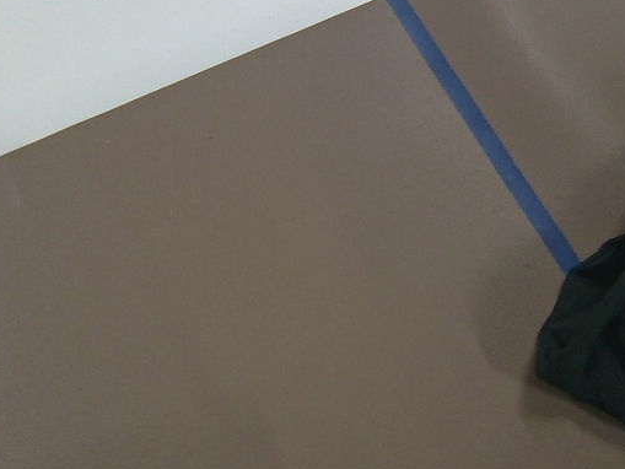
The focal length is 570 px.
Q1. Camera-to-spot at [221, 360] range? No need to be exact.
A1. Around 11 in.

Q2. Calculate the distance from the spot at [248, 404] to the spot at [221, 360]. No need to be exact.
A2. Around 1 in.

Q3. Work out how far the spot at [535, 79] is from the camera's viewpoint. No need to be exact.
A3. Around 12 in.

